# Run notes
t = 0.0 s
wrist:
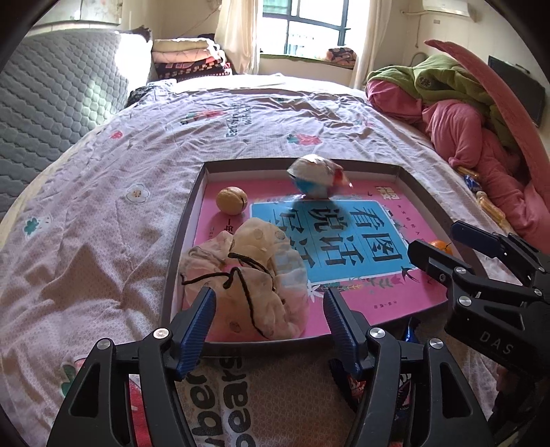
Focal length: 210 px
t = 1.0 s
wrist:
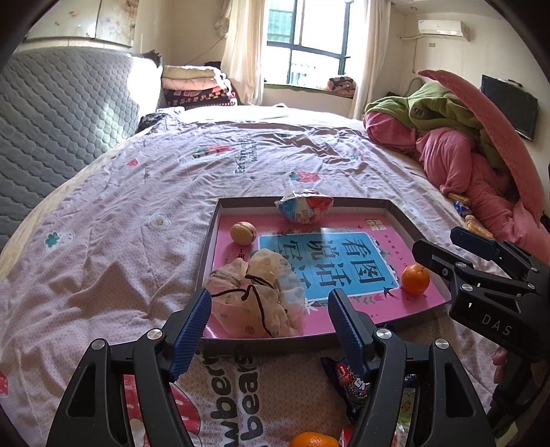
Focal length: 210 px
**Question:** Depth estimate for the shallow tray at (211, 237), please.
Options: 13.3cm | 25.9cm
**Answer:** 25.9cm

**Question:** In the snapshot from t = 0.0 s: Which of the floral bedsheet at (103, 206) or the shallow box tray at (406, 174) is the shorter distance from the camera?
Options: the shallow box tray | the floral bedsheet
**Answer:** the floral bedsheet

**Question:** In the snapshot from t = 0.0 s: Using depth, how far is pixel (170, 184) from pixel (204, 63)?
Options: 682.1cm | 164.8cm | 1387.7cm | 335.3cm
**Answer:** 164.8cm

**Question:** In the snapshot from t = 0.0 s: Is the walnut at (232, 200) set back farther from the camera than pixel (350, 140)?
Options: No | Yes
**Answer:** No

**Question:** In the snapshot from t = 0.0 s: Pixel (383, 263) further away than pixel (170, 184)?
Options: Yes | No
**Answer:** No

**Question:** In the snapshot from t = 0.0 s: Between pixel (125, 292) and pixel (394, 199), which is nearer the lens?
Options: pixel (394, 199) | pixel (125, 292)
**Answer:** pixel (125, 292)

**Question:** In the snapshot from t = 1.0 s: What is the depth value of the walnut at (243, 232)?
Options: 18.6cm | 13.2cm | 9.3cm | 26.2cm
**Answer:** 26.2cm

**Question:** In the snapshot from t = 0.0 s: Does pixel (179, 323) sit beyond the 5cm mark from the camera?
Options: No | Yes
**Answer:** Yes

